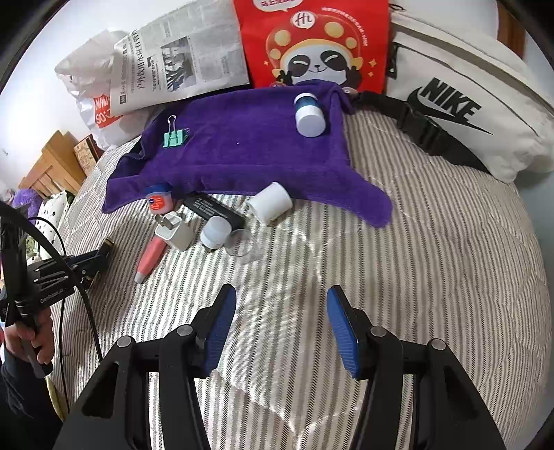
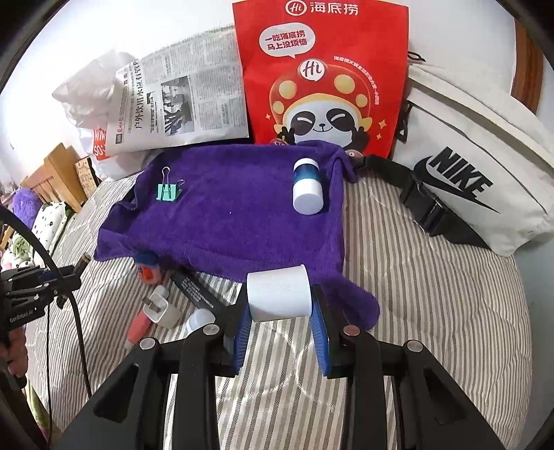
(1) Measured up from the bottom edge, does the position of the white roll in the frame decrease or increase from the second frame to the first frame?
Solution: increase
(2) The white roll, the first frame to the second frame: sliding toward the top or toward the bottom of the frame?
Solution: toward the bottom
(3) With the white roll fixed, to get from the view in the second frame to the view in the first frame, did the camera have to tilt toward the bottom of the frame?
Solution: yes
